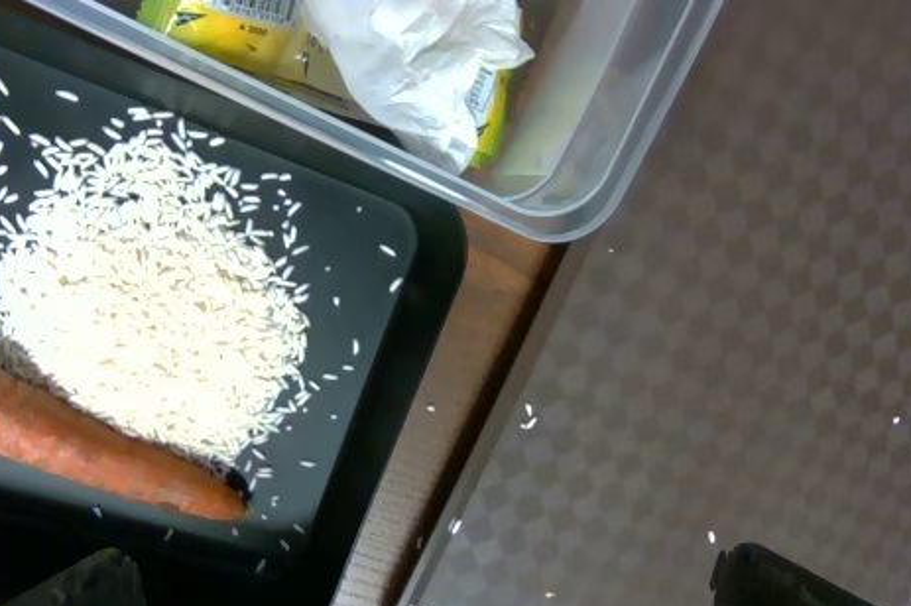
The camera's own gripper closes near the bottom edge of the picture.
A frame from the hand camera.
Given the gripper's current pointing direction, how far ahead of the fingertips is the black tray at pixel (378, 256)?
Answer:
17.0 cm
Are the gripper fingertips closer than 10 cm to the white napkin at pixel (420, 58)?
Answer:
no
if the hand moves 6 cm straight ahead, does it still fall short of the carrot stick
Answer:
yes
Would the hand remain short of the large dark brown serving tray at pixel (734, 355) following a 40 cm forward move along its axis?
Answer:
no
How far do the fingertips need to slide left or right to match up with the large dark brown serving tray at pixel (734, 355)?
Answer:
right 14.2 cm
Do I correct left or right to get aligned with the black tray at pixel (378, 256)?
Answer:
left
